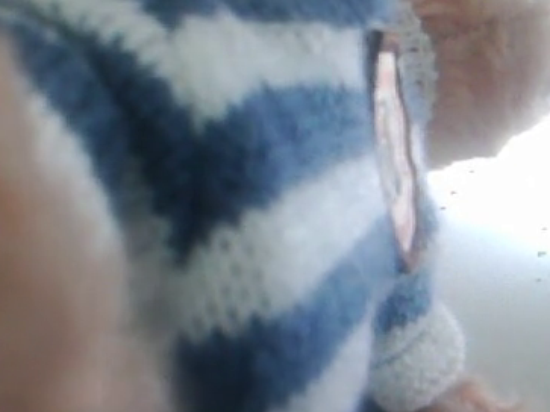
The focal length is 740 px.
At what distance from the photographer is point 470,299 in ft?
1.15

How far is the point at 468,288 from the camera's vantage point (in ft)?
1.15

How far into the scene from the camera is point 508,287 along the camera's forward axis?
14.96 inches

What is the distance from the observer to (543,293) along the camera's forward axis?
410mm

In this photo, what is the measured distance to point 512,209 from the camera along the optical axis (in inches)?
15.54

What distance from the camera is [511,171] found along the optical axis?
0.40 m
